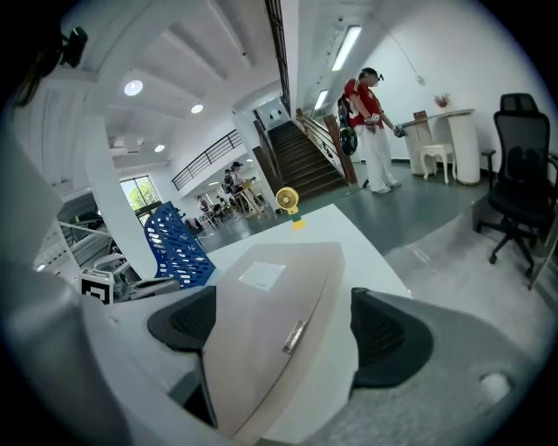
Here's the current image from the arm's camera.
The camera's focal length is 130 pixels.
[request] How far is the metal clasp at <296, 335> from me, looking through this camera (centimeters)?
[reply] 11.2
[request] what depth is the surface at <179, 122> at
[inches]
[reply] 193.2
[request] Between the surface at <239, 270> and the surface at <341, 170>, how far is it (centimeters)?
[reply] 279.1
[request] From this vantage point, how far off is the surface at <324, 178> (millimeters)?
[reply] 2568
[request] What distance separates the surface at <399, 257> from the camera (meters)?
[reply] 0.652
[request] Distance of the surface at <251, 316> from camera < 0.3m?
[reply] Yep
